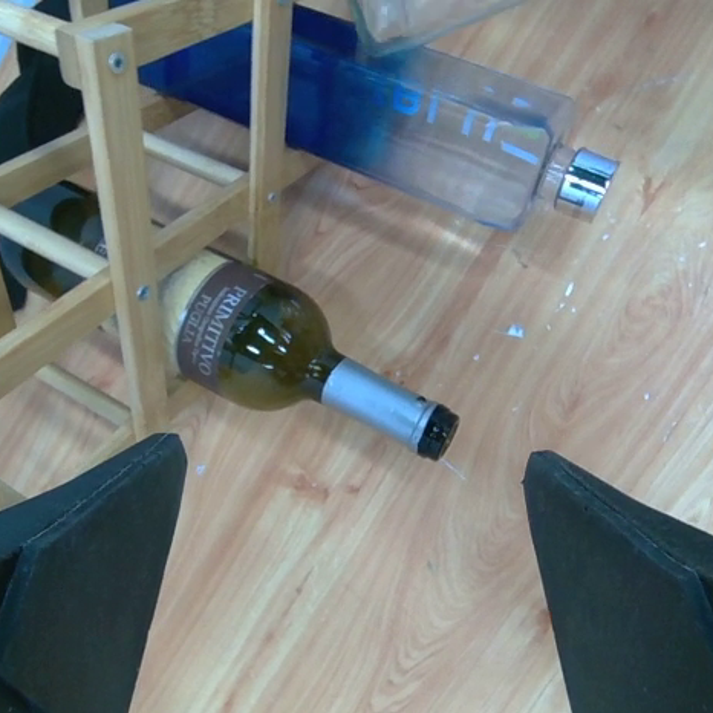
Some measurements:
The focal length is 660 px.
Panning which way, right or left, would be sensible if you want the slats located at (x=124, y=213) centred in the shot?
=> left
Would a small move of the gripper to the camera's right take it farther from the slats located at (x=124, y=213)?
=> yes
